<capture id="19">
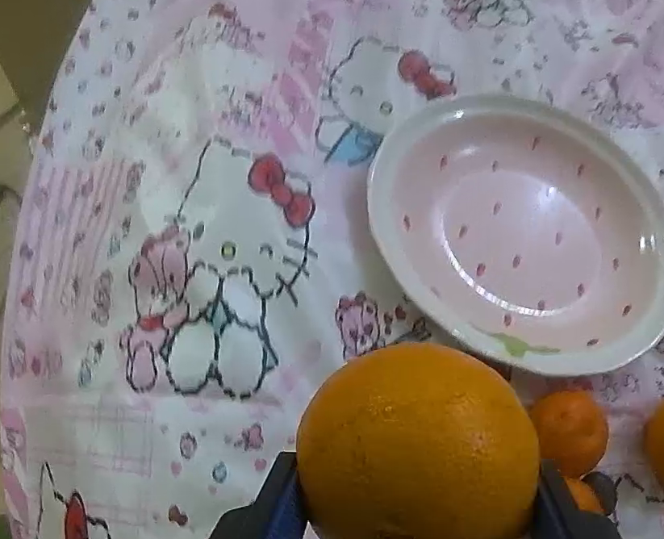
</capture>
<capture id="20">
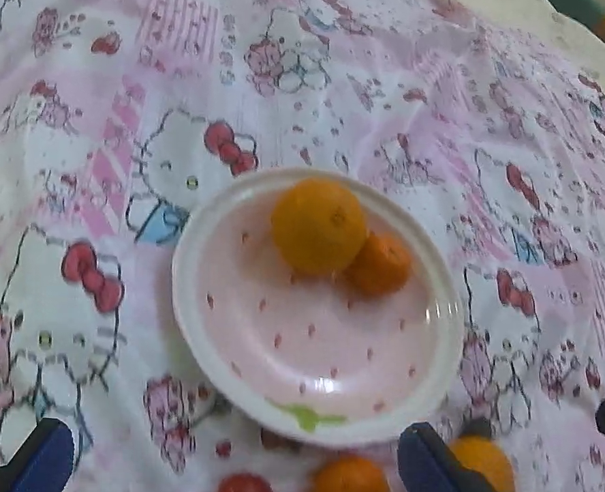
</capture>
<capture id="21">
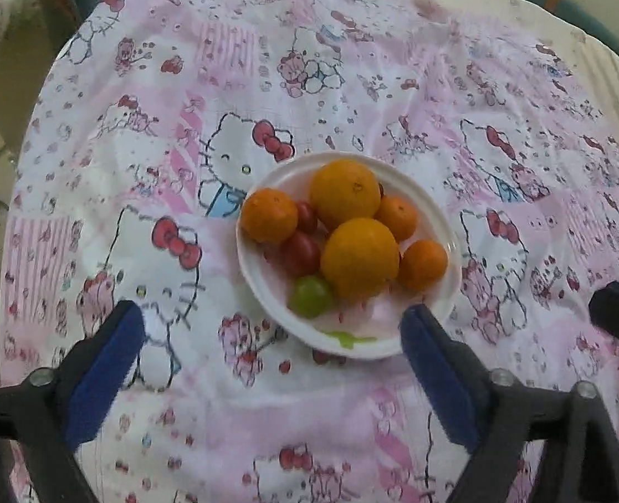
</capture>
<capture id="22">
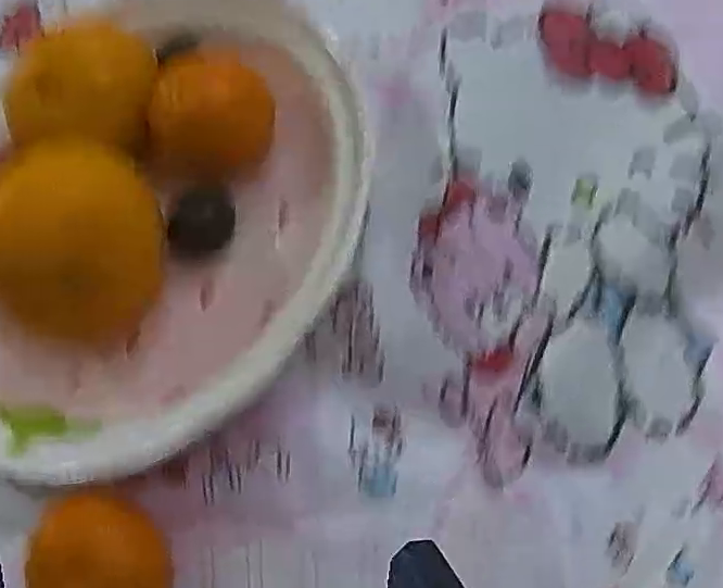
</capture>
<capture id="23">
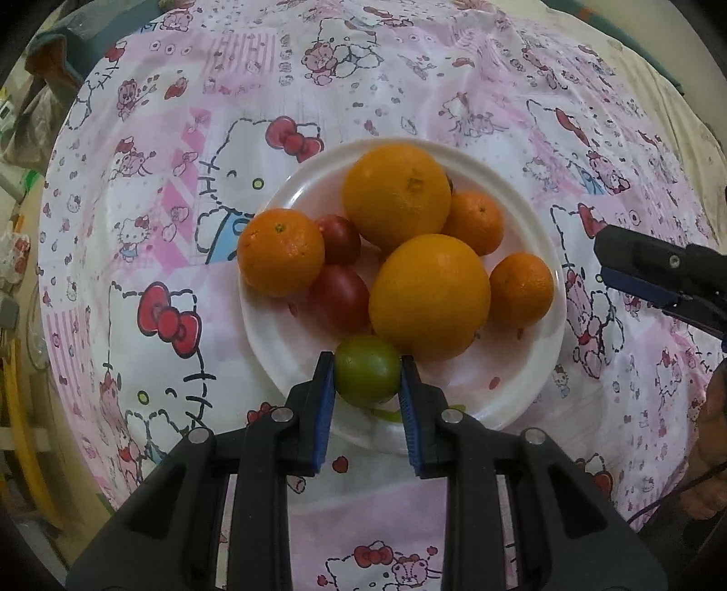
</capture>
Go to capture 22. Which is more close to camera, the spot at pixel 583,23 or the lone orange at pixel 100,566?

lone orange at pixel 100,566

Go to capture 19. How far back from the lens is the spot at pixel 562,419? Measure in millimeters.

206

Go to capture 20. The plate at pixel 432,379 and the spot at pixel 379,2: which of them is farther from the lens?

spot at pixel 379,2

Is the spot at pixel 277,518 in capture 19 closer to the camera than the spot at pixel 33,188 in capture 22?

yep

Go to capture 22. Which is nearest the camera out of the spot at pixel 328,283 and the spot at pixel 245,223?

spot at pixel 328,283

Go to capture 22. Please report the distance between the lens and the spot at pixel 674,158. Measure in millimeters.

168

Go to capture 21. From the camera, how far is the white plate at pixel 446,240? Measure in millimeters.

305

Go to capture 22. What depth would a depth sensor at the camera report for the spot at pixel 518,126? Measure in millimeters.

191

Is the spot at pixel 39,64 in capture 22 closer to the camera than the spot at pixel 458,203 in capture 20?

yep

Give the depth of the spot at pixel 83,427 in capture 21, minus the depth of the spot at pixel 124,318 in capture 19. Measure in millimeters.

-175

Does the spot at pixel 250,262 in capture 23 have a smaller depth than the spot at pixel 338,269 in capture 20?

yep

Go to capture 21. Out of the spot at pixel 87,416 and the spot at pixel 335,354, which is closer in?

spot at pixel 87,416

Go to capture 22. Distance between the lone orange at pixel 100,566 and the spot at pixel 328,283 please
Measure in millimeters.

98

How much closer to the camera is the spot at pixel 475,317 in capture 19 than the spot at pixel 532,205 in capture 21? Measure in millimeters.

112

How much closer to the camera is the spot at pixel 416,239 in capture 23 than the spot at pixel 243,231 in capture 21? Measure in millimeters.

137

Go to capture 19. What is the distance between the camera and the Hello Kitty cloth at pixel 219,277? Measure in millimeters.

236

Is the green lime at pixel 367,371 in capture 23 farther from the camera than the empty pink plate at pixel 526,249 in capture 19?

nope

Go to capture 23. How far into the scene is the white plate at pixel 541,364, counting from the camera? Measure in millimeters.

138

